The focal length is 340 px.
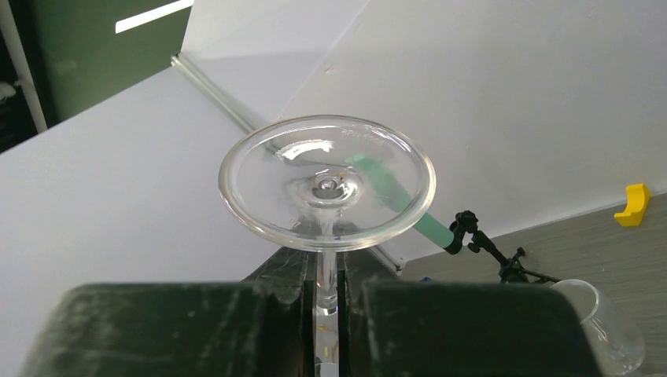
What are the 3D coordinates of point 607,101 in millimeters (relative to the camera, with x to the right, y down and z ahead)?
(435, -141, 538)

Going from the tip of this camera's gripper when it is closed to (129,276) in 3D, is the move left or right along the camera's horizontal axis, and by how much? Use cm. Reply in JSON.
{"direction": "left", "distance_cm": 45.4}

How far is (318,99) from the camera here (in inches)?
33.59

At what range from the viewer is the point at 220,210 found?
0.91 m

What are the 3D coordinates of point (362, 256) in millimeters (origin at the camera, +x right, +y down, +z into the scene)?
(8, 19, 99)

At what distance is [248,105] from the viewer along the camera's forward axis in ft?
3.31

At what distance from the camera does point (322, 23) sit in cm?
70.7

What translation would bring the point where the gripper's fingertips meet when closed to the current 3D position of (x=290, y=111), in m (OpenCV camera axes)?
(-0.120, -0.232, 0.780)

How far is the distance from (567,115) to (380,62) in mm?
356

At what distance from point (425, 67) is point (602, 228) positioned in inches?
17.02

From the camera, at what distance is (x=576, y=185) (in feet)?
2.13

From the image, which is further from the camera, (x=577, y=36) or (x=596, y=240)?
(x=596, y=240)

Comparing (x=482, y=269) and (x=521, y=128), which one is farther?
(x=482, y=269)

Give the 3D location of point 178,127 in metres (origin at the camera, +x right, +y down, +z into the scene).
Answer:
(-0.426, -0.169, 0.922)

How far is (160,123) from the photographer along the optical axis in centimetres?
89.8

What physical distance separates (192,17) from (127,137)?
35.6 centimetres

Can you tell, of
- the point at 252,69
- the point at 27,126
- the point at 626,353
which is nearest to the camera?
the point at 626,353

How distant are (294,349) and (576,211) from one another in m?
0.79

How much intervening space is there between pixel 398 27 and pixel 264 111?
485mm

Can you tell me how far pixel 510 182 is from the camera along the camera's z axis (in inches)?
28.47

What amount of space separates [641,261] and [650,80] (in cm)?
26.8

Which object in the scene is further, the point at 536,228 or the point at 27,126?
the point at 27,126

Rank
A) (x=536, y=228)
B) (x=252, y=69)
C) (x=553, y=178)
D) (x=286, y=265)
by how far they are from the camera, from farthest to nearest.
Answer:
(x=252, y=69) > (x=536, y=228) > (x=553, y=178) > (x=286, y=265)

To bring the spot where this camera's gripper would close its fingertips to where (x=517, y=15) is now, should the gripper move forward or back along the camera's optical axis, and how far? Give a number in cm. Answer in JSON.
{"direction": "forward", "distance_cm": 37.5}

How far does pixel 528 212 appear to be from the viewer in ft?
2.45

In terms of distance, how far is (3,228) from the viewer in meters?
0.67

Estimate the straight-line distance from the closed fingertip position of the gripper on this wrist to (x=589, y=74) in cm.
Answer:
58.5
